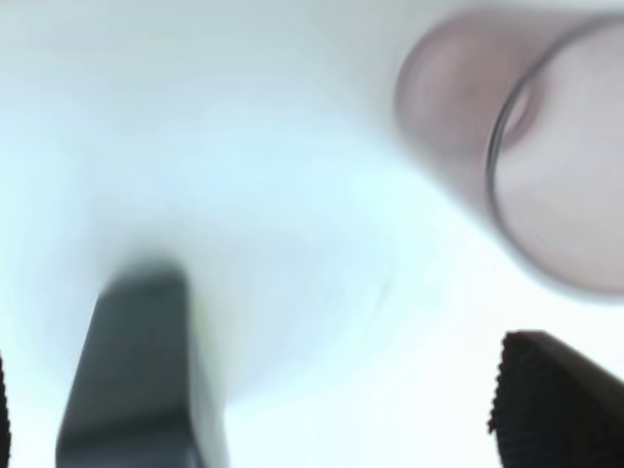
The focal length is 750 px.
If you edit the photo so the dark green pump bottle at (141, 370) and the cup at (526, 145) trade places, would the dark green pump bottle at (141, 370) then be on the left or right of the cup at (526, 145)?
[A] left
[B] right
[B]
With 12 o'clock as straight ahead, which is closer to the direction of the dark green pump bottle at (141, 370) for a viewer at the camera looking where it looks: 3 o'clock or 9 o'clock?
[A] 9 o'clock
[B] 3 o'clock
[A]
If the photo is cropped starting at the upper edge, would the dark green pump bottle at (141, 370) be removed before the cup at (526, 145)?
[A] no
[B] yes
[A]
